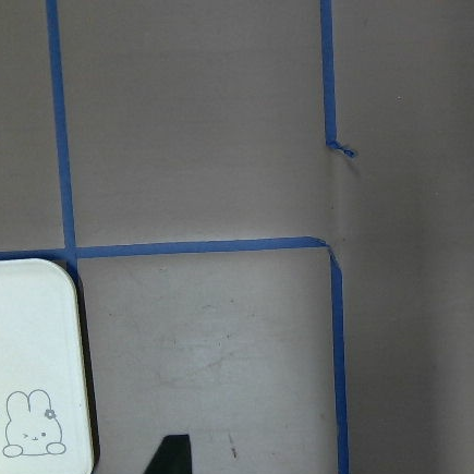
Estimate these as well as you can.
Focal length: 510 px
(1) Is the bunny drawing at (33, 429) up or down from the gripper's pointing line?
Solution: down
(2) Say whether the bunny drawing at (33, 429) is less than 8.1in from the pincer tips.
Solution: no
